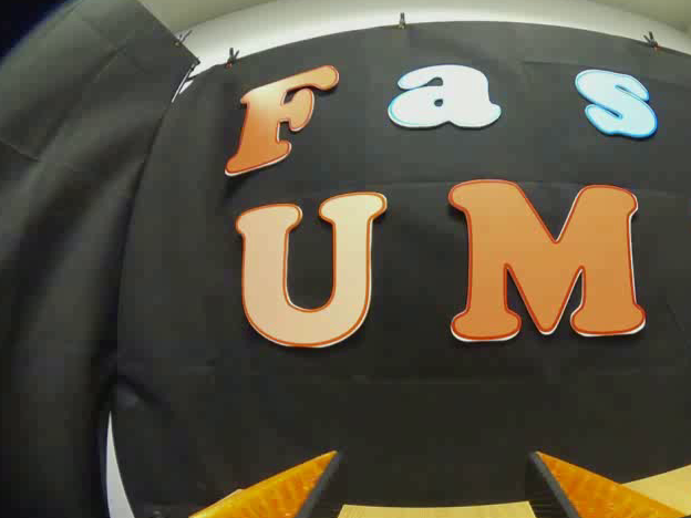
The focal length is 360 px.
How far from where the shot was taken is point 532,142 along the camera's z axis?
0.581 metres

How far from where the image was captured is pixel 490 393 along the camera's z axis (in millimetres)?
516

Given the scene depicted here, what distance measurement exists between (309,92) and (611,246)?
727mm

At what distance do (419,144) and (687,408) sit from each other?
31.60 inches

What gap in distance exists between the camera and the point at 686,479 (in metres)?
0.290

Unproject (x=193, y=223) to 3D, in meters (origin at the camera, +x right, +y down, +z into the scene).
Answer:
(-0.343, -0.098, 0.741)

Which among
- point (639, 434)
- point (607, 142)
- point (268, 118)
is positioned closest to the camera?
point (639, 434)

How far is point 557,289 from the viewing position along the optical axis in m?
0.516

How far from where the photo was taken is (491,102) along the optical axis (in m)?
0.621

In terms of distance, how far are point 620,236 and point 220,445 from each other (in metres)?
0.941

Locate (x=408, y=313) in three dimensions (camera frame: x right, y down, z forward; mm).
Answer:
(104, 104, 580)

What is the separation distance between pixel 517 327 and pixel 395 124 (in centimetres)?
49.2

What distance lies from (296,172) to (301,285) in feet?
0.835

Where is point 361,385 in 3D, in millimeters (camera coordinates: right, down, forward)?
(21, 248, 579)

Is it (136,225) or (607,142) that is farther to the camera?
(136,225)

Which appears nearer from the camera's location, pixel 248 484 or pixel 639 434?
pixel 639 434

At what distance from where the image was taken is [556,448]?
0.460 metres

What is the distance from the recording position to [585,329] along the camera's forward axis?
1.606ft

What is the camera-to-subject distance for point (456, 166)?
0.608 m

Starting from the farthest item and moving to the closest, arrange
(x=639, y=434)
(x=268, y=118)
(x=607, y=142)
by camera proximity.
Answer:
(x=268, y=118) → (x=607, y=142) → (x=639, y=434)

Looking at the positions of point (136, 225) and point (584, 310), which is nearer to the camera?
point (584, 310)

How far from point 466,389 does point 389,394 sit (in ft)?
0.442

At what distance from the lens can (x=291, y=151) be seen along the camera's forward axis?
2.316ft
